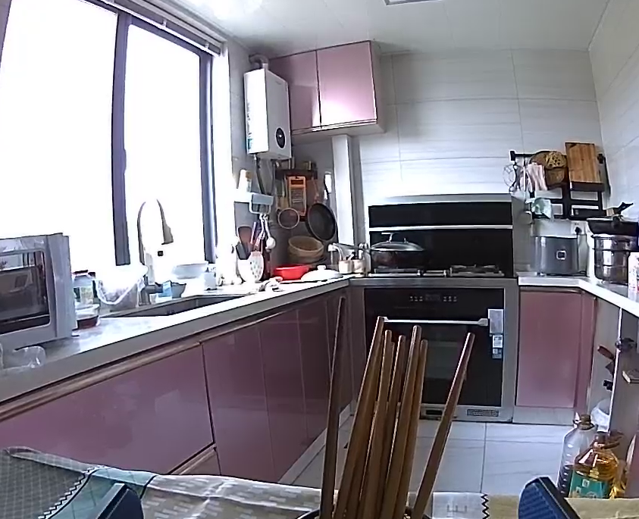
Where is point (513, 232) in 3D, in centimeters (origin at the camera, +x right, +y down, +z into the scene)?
(115.3, -19.6, 263.5)

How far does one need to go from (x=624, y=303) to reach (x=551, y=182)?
144.6 centimetres

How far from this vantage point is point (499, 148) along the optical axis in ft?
8.933

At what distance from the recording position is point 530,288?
218.7 centimetres

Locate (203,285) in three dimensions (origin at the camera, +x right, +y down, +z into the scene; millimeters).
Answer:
(-548, 111, 2166)

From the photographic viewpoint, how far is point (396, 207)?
2.861 meters

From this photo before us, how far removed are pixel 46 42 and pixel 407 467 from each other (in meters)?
1.911

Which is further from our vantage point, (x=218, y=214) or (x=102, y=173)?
(x=218, y=214)

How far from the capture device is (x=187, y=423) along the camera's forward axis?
3.759 feet

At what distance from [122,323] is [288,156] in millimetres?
1896

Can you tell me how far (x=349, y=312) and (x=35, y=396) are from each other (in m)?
1.932

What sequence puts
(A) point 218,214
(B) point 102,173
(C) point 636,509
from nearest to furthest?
(C) point 636,509 < (B) point 102,173 < (A) point 218,214

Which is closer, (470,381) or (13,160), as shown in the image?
(13,160)

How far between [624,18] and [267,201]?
7.224ft

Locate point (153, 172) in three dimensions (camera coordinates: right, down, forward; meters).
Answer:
(-0.794, -0.448, 2.144)

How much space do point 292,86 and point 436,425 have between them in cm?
223.5

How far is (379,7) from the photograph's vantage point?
226.8 cm

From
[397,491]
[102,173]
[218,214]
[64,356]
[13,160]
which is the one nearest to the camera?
[397,491]

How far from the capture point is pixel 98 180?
1.771 meters

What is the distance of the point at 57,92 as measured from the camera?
1532mm

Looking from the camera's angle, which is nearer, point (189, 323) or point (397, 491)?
point (397, 491)

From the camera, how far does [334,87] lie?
9.200 feet

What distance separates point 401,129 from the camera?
115.40 inches
